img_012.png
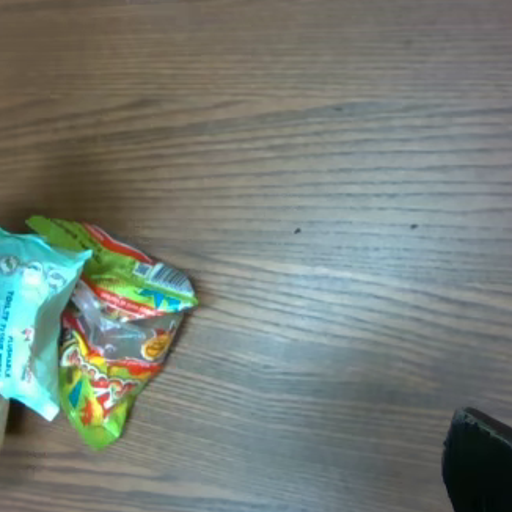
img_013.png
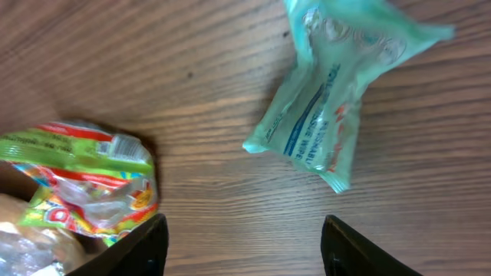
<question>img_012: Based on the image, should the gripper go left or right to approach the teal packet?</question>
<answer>Left.</answer>
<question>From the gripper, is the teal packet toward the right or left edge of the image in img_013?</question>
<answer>Right.</answer>
